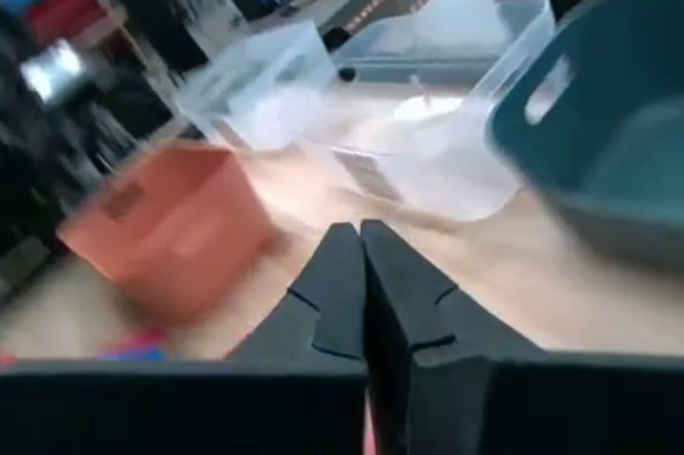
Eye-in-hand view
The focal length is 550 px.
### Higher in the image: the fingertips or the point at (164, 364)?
The fingertips.

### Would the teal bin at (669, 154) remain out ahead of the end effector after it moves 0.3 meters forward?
No.

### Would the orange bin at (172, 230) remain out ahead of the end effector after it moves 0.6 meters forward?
No.

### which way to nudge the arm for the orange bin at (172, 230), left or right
Left.

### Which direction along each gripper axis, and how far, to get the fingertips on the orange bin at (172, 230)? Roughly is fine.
0.10 meters left, then 0.14 meters down, then 0.26 meters forward.

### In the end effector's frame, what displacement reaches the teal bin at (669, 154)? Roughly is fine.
0.19 meters right, then 0.05 meters down, then 0.18 meters forward.

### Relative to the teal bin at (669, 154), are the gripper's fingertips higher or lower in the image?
Lower.

